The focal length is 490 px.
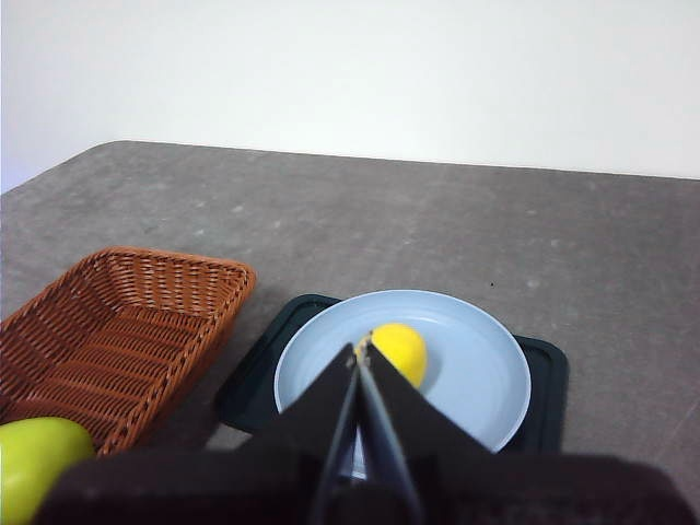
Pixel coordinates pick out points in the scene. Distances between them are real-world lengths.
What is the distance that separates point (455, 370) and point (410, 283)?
0.137 m

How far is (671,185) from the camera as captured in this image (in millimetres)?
645

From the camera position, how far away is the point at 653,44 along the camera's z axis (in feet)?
1.930

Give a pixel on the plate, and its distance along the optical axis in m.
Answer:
[470,377], 0.401 m

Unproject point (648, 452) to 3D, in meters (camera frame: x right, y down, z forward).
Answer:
(0.203, 0.134, 0.347)

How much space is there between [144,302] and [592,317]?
0.440 m

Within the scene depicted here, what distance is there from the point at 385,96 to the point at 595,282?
1.357 feet

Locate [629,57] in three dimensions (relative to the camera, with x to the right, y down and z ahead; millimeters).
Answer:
(330, -249, 604)

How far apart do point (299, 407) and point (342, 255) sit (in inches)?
19.25

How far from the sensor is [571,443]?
0.358 meters

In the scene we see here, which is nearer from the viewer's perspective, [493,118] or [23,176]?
[493,118]

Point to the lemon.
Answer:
(403, 349)

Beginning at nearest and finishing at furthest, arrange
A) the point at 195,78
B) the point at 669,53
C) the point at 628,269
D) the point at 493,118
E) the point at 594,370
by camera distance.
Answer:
1. the point at 594,370
2. the point at 628,269
3. the point at 669,53
4. the point at 493,118
5. the point at 195,78

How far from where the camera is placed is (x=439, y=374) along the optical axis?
408 millimetres

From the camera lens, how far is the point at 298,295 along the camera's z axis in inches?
20.64

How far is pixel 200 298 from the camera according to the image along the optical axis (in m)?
0.487

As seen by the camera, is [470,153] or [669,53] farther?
[470,153]

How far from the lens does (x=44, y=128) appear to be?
1029mm

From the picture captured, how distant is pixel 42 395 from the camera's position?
42.1cm
